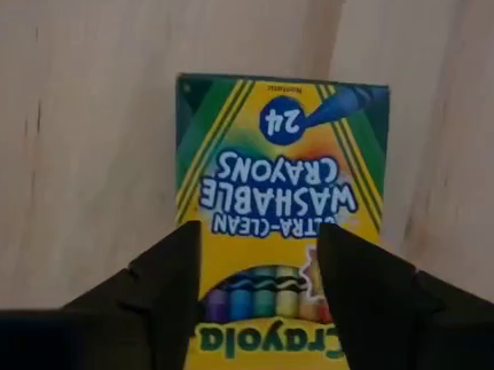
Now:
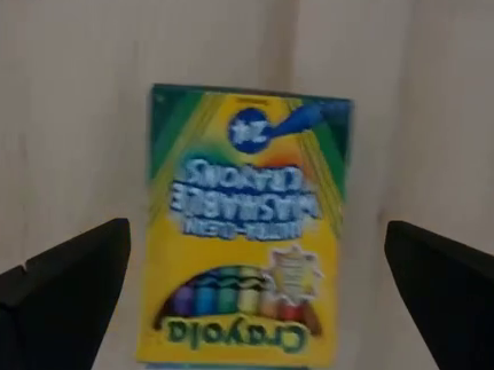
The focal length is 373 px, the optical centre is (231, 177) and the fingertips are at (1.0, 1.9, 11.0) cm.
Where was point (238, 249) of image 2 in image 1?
[274, 248]
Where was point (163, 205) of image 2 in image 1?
[192, 202]
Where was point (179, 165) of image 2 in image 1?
[208, 159]
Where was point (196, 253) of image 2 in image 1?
[228, 253]
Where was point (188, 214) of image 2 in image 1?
[218, 211]
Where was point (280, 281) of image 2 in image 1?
[317, 281]
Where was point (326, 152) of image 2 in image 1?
[362, 143]
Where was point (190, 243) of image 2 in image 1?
[222, 242]
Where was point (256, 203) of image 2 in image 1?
[290, 197]
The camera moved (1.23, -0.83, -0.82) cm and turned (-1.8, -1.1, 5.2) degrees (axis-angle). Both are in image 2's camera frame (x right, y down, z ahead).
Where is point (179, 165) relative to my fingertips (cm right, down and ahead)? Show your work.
In image 1: (208, 159)
Lens distortion: small
Corrected for the turn = (208, 159) rotated by (1.8, 1.1, -5.2) degrees = (213, 149)
Shift in x = 213 - 179 = 34 px
Pixels from centre = 213 - 231 = -18 px
Depth = (focal length × move right - pixels from centre × move ahead) / shift = (373 × 1.23 - (-18) × (-0.82)) / 34 = (458.79 - 14.76) / 34 = 444.03 / 34 = 13.1 cm
Right of the camera = (x - centre x) × depth / focal length = (179 - 231) × 13.1 / 373 = -1.8 cm
Down from the camera = (y - centre y) × depth / focal length = (165 - 177) × 13.1 / 373 = -0.4 cm
From the fingertips = (right, down, depth) - fingertips = (-1.8, -0.4, 13.1) - (1.0, 1.9, 11.0) = (-2.8, -2.3, 2.1) cm
Between the fingers? no
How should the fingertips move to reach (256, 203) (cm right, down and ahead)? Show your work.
In image 1: (290, 197)
Lens distortion: small
Corrected for the turn = (290, 197) rotated by (1.8, 1.1, -5.2) degrees = (298, 180)
Shift in x = 298 - 256 = 42 px
Pixels from centre = 298 - 231 = 67 px
Depth = (focal length × move right - pixels from centre × move ahead) / shift = (373 × 1.23 - 67 × (-0.82)) / 42 = (458.79 - (-54.94)) / 42 = 513.73 / 42 = 12.2 cm
Right of the camera = (x - centre x) × depth / focal length = (256 - 231) × 12.2 / 373 = 0.8 cm
Down from the camera = (y - centre y) × depth / focal length = (203 - 177) × 12.2 / 373 = 0.9 cm
From the fingertips = (right, down, depth) - fingertips = (0.8, 0.9, 12.2) - (1.0, 1.9, 11.0) = (-0.2, -1.0, 1.2) cm
Between the fingers? no
